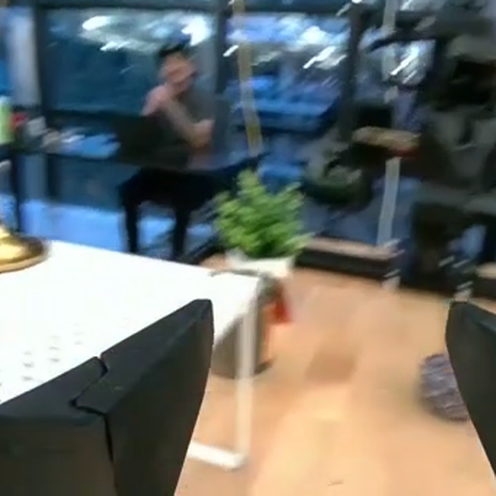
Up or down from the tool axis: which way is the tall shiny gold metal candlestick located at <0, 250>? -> down
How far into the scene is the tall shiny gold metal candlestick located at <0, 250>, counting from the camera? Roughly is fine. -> 31 cm
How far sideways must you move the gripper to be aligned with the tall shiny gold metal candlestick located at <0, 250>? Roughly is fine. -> left: 20 cm
